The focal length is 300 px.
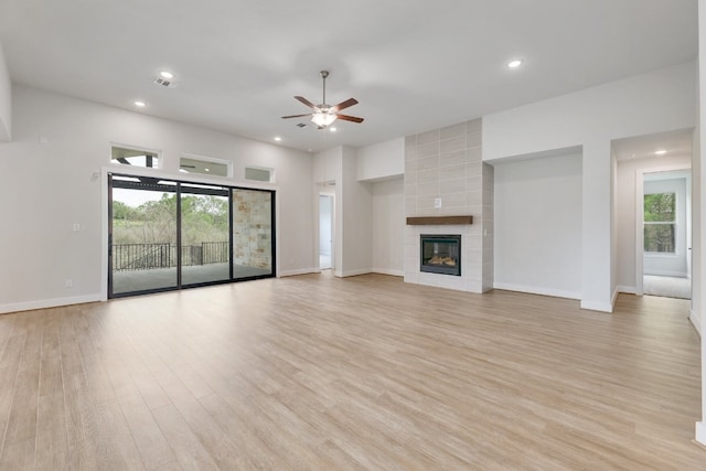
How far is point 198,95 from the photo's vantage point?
4781 mm

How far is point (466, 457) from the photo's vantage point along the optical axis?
161 centimetres

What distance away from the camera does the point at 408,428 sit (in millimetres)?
1849

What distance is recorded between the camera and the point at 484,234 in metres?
5.87

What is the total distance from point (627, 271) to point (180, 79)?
8.35 metres

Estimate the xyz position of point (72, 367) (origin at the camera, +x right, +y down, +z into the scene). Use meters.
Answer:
(-2.52, 1.19, 2.67)

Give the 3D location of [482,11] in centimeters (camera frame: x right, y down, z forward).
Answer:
(129, -223, 296)

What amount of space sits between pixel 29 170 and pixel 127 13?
10.9 feet

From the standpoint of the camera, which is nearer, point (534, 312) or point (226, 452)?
point (226, 452)

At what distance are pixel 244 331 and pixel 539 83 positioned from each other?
17.6ft

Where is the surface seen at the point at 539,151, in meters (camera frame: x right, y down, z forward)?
(3.20, -1.44, 5.10)

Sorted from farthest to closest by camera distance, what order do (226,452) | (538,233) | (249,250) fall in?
(249,250) → (538,233) → (226,452)

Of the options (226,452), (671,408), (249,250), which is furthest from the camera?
(249,250)

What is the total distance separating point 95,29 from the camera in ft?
10.6

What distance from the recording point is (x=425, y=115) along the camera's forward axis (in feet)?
18.5

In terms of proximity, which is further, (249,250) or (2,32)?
(249,250)

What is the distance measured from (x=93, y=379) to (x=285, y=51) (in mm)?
3834

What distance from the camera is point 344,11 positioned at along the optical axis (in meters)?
2.95

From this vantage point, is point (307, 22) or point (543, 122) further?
point (543, 122)

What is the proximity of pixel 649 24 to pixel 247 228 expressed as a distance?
730 cm

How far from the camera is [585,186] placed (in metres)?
4.62

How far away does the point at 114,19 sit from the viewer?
3.07 meters

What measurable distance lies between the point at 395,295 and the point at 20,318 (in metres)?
5.65
